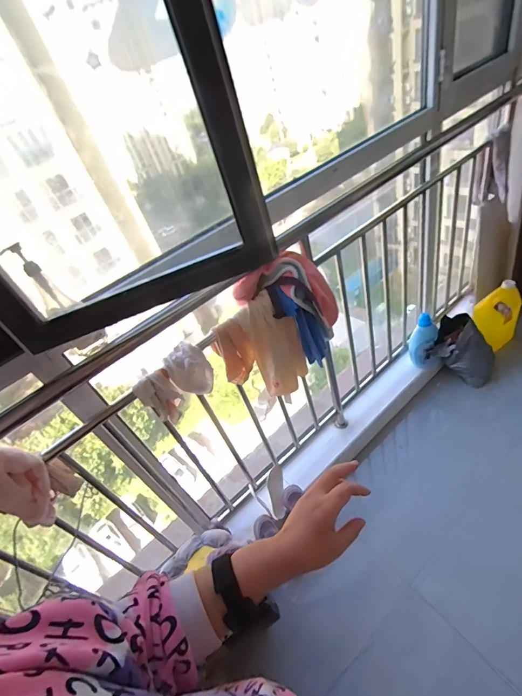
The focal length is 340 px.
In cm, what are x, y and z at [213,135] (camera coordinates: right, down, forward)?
(-8.2, -36.6, 59.1)

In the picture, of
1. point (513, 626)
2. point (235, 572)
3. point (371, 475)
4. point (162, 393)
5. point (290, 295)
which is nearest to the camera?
point (235, 572)

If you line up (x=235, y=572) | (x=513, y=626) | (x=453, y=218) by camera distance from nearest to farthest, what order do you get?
(x=235, y=572) → (x=513, y=626) → (x=453, y=218)

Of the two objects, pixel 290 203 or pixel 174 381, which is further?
pixel 290 203

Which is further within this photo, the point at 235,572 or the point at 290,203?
the point at 290,203

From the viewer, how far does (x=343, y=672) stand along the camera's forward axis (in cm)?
115.6

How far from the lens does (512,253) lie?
1940 millimetres

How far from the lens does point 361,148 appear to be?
3.809 feet

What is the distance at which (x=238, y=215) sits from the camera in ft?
2.218

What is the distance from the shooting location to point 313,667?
3.821ft

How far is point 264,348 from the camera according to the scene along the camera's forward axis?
1138mm

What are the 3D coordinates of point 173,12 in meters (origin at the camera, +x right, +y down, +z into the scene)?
(-0.120, -0.463, 0.474)

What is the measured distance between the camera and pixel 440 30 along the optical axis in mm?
1155

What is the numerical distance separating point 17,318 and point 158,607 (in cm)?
63.9

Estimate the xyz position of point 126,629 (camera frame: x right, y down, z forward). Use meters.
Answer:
(-0.126, 0.265, 0.322)

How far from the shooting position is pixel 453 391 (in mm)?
1945

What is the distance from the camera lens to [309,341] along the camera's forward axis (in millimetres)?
1202

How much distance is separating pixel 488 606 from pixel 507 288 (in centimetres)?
142.1

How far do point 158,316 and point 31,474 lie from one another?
1.523ft

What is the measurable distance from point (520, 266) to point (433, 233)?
0.683 metres

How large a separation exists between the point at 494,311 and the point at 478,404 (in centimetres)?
50.1

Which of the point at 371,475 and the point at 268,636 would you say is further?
the point at 371,475

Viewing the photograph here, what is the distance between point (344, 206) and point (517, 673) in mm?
1572
